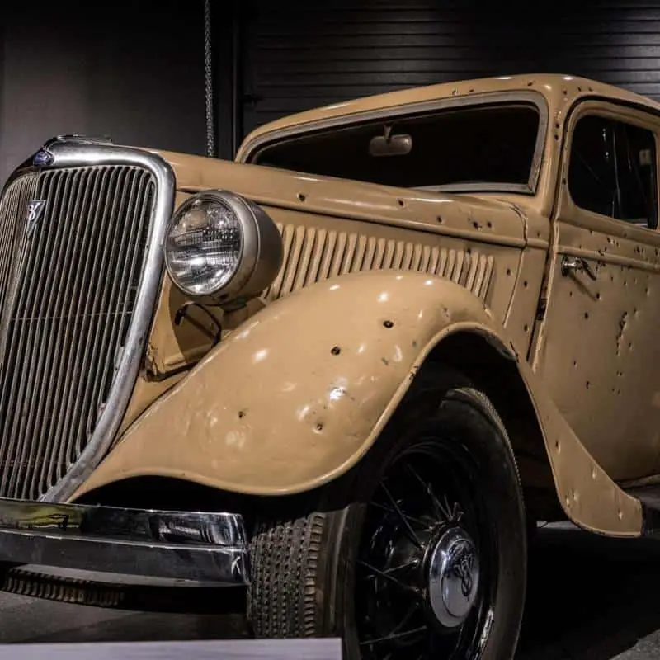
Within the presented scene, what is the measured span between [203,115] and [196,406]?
18.2 feet

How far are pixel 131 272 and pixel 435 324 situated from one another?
0.67 metres

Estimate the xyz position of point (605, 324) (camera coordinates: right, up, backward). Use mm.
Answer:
(907, 18, -3029)

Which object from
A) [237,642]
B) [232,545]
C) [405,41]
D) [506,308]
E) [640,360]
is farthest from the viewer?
[405,41]

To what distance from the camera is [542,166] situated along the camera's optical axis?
2.88 metres

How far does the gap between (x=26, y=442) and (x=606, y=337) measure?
1888 millimetres

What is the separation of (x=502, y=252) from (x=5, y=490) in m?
1.50

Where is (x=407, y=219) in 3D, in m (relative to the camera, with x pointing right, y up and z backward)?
(0.21, 0.30, -2.46)

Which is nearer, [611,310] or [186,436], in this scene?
[186,436]

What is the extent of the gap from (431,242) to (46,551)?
51.4 inches

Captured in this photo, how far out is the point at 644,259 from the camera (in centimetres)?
319

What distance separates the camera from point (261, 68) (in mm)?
7004

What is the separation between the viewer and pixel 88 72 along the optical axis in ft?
22.3

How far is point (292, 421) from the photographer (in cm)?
163

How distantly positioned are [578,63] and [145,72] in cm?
322

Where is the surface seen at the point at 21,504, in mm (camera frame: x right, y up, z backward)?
(-612, -346, -1825)

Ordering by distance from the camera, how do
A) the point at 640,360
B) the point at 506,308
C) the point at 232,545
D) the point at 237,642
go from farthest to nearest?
the point at 640,360 → the point at 506,308 → the point at 232,545 → the point at 237,642

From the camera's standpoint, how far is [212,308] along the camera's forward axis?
2.02 m

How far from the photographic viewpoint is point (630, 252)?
313 centimetres

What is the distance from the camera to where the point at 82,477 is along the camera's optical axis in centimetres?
187

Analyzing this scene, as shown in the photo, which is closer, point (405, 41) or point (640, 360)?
point (640, 360)

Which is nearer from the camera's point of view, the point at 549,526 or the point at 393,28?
the point at 549,526

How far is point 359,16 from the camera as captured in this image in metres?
6.93
